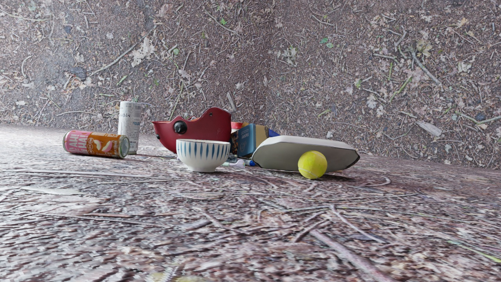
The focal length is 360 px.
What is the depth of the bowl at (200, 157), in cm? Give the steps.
Endpoints: (176, 149), (229, 152)
True span ≈ 11.6 cm
Span in pixels = √((229 − 176)² + (152 − 149)²) = 53 px
Depth = focal length × true span ÷ span in pixels = 360 × 11.6 ÷ 53 = 78.8 cm
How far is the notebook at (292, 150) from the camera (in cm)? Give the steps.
Endpoints: (259, 151), (351, 158)
True span ≈ 27.1 cm
Span in pixels = √((351 − 259)² + (158 − 151)²) = 92 px
Depth = focal length × true span ÷ span in pixels = 360 × 27.1 ÷ 92 = 106.0 cm
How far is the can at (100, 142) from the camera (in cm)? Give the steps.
Endpoints: (62, 140), (129, 147)
True span ≈ 16.5 cm
Span in pixels = √((129 − 62)² + (147 − 140)²) = 67 px
Depth = focal length × true span ÷ span in pixels = 360 × 16.5 ÷ 67 = 88.7 cm
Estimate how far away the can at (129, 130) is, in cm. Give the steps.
Endpoints: (133, 101), (128, 153)
True span ≈ 14.8 cm
Span in pixels = √((133 − 128)² + (153 − 101)²) = 52 px
Depth = focal length × true span ÷ span in pixels = 360 × 14.8 ÷ 52 = 102.5 cm
